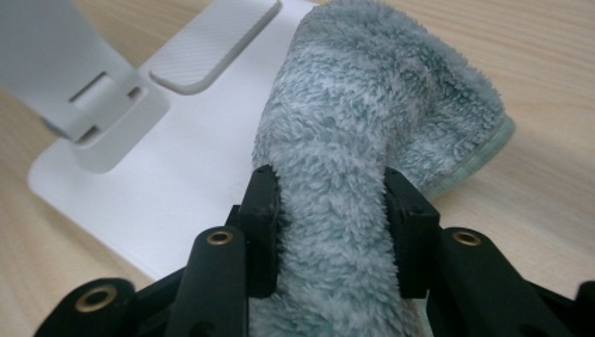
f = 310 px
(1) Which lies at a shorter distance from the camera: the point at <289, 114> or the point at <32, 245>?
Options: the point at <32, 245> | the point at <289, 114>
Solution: the point at <289, 114>
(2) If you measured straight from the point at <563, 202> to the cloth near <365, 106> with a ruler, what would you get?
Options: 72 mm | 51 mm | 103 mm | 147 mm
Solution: 103 mm
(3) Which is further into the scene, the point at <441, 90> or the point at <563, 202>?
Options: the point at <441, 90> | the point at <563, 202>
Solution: the point at <563, 202>
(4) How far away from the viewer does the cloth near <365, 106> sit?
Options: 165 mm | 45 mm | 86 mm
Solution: 86 mm
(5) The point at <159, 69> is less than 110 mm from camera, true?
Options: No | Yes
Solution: No
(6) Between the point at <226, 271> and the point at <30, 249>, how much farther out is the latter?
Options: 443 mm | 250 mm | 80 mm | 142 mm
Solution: 80 mm
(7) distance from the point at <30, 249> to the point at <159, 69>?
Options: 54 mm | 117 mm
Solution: 117 mm
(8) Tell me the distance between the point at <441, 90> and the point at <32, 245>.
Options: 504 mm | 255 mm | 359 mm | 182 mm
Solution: 182 mm
